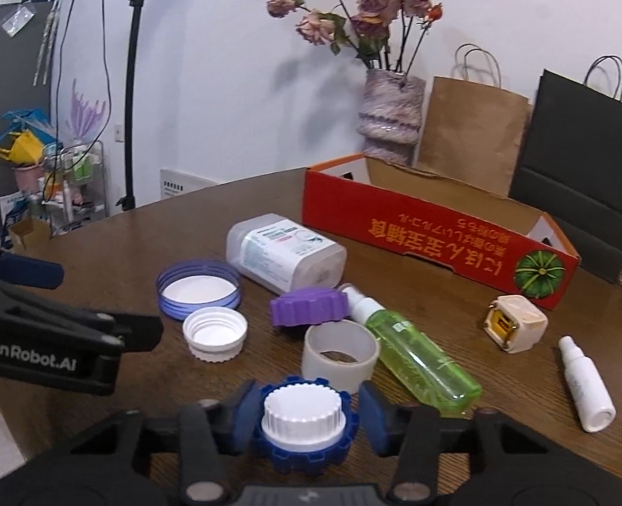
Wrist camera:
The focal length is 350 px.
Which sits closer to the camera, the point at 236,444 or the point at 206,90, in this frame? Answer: Going with the point at 236,444.
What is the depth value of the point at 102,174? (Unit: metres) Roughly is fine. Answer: Somewhere near 1.58 metres.
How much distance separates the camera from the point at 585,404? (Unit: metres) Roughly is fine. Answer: Roughly 0.18 metres.
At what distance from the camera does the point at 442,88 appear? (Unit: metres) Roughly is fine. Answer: 0.65 metres.
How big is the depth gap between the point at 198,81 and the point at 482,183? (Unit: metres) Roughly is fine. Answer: It's 0.44 metres farther away.
